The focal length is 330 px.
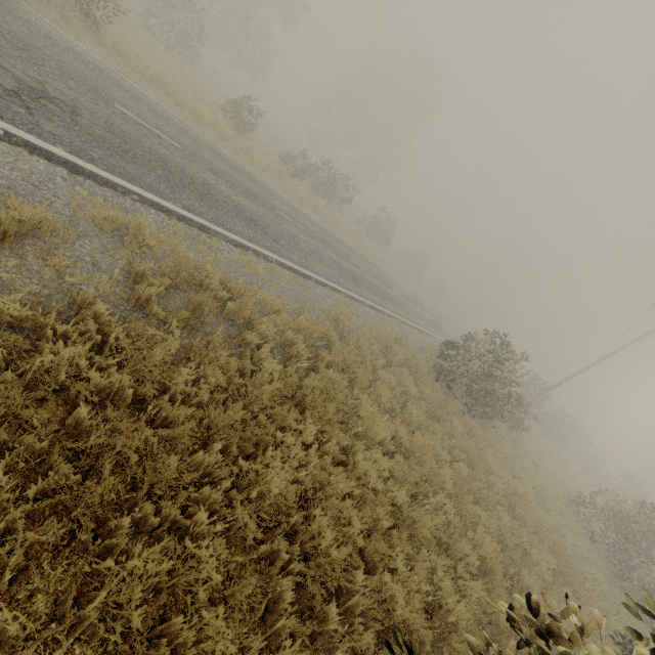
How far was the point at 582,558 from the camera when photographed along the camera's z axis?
1223cm

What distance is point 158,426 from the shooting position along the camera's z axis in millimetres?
3877

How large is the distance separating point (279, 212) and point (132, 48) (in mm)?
8191

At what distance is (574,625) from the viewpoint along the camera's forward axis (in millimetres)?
2301

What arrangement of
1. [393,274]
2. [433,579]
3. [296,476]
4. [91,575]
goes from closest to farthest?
[91,575] → [296,476] → [433,579] → [393,274]

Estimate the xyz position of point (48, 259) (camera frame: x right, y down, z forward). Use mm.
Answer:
(-3489, -852, 4098)

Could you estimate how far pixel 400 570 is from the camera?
447 cm

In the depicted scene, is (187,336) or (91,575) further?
(187,336)

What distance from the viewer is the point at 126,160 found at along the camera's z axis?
6816 mm

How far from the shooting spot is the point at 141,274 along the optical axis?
196 inches

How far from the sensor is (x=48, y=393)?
3.28 metres

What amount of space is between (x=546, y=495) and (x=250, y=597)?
16722mm

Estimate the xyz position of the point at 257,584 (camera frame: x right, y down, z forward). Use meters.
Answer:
(-0.70, 2.58, 3.28)

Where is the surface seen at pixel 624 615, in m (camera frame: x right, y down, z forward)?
(9.55, 9.25, 10.52)

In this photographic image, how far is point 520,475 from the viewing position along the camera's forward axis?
43.0 feet

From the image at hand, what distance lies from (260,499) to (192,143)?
441 inches

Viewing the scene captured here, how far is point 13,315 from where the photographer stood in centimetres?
316

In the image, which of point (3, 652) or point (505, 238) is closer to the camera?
point (3, 652)

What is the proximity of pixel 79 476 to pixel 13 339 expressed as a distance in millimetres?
1464

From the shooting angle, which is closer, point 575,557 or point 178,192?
point 178,192

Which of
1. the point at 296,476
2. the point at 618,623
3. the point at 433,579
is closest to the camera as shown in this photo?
the point at 296,476

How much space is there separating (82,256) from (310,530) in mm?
4735

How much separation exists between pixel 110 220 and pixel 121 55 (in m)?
12.5
